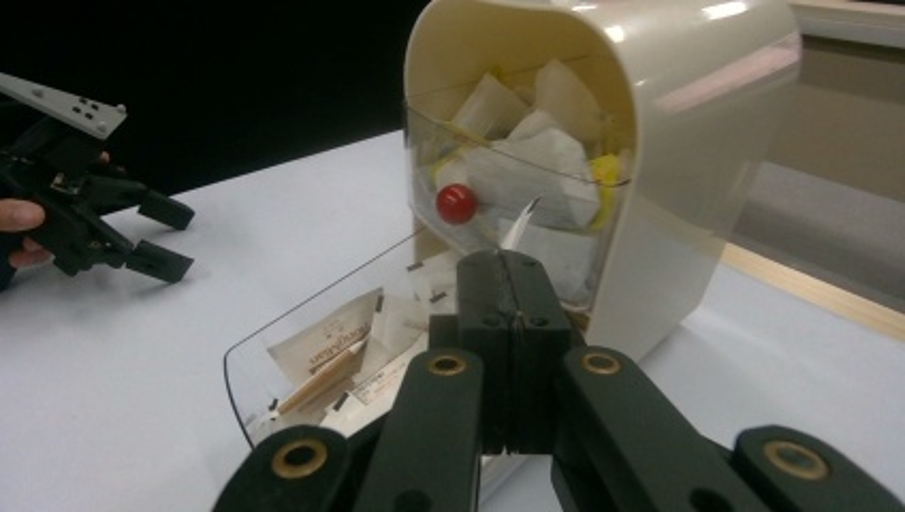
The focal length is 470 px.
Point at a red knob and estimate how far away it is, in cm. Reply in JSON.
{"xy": [455, 201], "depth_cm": 18.9}
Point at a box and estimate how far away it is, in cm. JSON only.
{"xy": [681, 129], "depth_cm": 16.0}
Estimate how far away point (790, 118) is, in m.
1.27
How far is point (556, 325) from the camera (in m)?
0.08
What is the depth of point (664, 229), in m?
0.19
